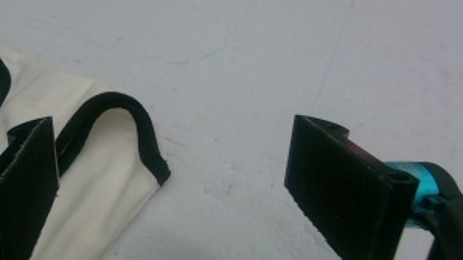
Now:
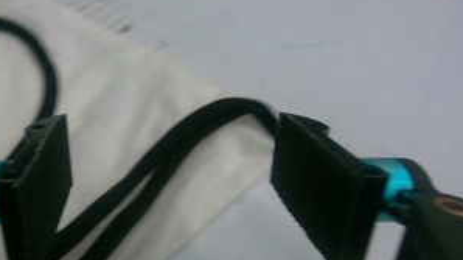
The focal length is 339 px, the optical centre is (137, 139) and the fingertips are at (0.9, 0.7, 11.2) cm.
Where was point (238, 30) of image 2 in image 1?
[130, 55]
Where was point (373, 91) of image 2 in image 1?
[265, 94]
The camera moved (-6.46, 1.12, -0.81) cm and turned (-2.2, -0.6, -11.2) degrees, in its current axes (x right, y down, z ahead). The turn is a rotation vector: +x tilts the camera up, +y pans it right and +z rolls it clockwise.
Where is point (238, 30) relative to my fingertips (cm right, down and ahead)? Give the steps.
Match in image 1: (130, 55)
Lens distortion: small
With the camera's turn undone = (130, 55) rotated by (2.2, 0.6, 11.2) degrees = (151, 42)
Parallax in x = 151 - 238 = -87 px
Pixels from centre = 151 - 137 = 14 px
Depth = (focal length * move right - pixels from centre * move ahead) / parallax = (339 * (-6.46) - 14 * (-0.81)) / (-87) = (-2189.94 - (-11.34)) / (-87) = -2178.6 / (-87) = 25.0 cm
Right of the camera = (x - centre x) * depth / focal length = (238 - 137) * 25.0 / 339 = 7.4 cm
Down from the camera = (y - centre y) * depth / focal length = (30 - 139) * 25.0 / 339 = -8.0 cm
From the fingertips = (right, down, depth) - fingertips = (7.4, -8.0, 25.0) - (0.9, 0.7, 11.2) = (6.5, -8.7, 13.8) cm
If I closed now, would that point be between the fingertips? no
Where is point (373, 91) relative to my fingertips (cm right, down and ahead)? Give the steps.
Match in image 1: (265, 94)
Lens distortion: small
With the camera's turn undone = (265, 94) rotated by (2.2, 0.6, 11.2) degrees = (277, 107)
Parallax in x = 277 - 373 = -96 px
Pixels from centre = 277 - 137 = 140 px
Depth = (focal length * move right - pixels from centre * move ahead) / parallax = (339 * (-6.46) - 140 * (-0.81)) / (-96) = (-2189.94 - (-113.4)) / (-96) = -2076.54 / (-96) = 21.6 cm
Right of the camera ≈ 15.2 cm
Down from the camera ≈ -3.1 cm
From the fingertips = (right, down, depth) - fingertips = (15.2, -3.1, 21.6) - (0.9, 0.7, 11.2) = (14.3, -3.8, 10.4) cm
If I closed now, would that point be between the fingertips? no
